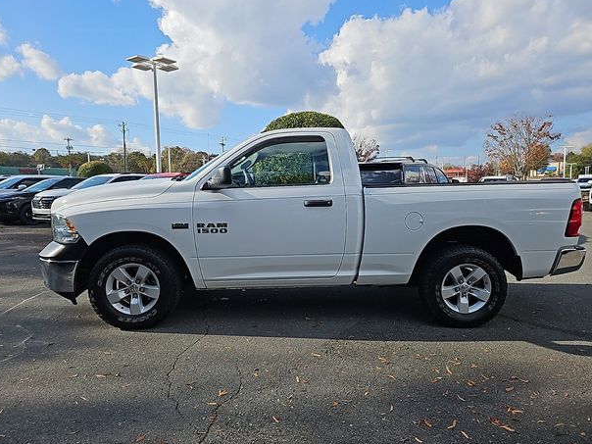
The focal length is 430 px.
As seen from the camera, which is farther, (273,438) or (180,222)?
(180,222)

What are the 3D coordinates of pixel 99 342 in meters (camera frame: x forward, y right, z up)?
(4.20, -1.89, -1.16)

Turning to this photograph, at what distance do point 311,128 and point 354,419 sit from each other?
2976 millimetres

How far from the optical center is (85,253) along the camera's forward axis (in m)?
4.40

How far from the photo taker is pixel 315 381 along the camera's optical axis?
133 inches

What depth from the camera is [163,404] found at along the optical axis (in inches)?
121

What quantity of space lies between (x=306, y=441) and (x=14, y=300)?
15.6 ft

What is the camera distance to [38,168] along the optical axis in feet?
149

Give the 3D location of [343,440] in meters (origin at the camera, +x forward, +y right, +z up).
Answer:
(2.64, 0.29, -1.33)

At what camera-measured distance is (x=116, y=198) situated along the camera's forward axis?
4.37 m

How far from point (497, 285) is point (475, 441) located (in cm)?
214

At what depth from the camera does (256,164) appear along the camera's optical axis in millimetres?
4493

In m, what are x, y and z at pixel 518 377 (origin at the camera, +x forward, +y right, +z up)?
(3.41, 1.76, -1.24)

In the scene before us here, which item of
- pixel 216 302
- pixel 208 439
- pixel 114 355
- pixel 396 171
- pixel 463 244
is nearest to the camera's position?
pixel 208 439

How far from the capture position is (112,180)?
13782 mm

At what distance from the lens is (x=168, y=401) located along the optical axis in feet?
10.2

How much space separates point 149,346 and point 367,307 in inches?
98.3

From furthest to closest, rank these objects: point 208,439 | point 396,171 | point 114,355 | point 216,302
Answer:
point 396,171 → point 216,302 → point 114,355 → point 208,439

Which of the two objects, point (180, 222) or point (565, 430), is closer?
point (565, 430)

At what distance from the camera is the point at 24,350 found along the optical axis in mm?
4043

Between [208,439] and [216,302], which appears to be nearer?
[208,439]

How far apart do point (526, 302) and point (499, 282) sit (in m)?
1.33

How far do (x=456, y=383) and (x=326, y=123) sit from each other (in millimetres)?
10958
